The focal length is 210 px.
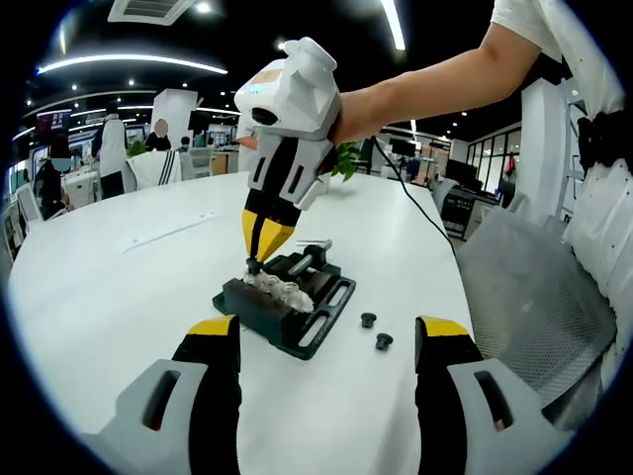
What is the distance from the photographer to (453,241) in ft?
8.080

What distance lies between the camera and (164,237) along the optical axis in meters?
0.363

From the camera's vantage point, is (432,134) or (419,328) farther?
(432,134)

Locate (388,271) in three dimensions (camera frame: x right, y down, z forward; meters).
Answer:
(0.116, 0.075, 0.364)

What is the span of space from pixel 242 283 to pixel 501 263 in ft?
1.298

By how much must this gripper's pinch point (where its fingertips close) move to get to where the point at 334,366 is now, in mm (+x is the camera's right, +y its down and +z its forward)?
(7, 77, 61)

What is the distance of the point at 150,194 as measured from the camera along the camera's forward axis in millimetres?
660

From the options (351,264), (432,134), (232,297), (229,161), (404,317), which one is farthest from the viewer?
(432,134)

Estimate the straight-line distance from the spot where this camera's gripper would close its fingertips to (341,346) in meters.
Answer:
0.112

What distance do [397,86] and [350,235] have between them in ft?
1.226

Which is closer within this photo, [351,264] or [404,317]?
[404,317]

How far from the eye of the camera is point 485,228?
0.356m

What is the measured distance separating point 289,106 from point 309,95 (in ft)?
0.074

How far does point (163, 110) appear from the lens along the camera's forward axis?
3.444 metres

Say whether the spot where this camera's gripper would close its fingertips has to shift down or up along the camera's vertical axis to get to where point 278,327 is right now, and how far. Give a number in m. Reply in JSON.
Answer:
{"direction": "down", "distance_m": 0.034}

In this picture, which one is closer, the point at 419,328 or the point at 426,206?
the point at 419,328

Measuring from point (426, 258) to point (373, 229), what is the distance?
17.8 centimetres

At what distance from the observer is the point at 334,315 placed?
240mm

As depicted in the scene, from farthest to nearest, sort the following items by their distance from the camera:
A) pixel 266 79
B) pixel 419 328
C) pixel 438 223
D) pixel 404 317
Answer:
pixel 438 223
pixel 404 317
pixel 266 79
pixel 419 328

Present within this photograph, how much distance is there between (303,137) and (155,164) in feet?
3.601

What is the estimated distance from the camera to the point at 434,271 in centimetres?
37.9

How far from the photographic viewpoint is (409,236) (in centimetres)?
54.9

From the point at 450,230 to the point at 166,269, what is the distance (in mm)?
3143

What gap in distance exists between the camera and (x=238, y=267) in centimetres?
31.8

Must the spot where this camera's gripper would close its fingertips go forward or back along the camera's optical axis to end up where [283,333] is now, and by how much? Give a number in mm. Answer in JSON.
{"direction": "forward", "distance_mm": 68}

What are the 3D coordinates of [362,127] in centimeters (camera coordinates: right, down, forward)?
(3.9, -10.5, 19.2)

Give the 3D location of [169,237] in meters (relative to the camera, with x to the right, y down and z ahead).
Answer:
(-0.342, 0.014, 0.370)
